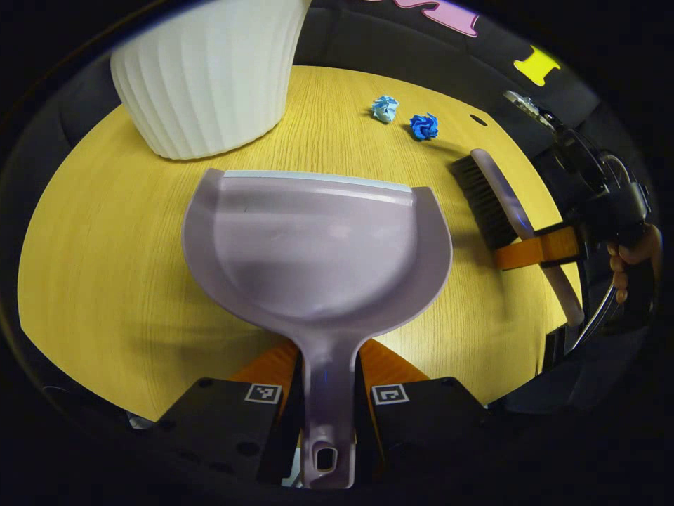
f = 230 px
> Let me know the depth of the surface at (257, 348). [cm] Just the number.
14.6
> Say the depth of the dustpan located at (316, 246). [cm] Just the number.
16.6
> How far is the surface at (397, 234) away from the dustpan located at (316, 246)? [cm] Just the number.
6.6
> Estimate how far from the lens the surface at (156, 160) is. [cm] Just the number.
18.6
